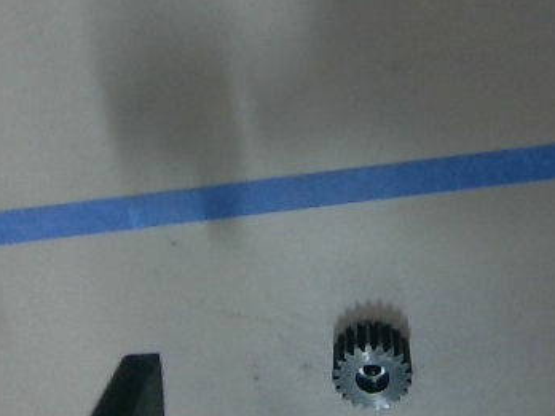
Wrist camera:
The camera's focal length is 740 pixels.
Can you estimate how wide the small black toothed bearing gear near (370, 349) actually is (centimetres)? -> Maybe 2.0cm.
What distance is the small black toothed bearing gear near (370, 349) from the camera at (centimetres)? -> Depth: 19.8cm.
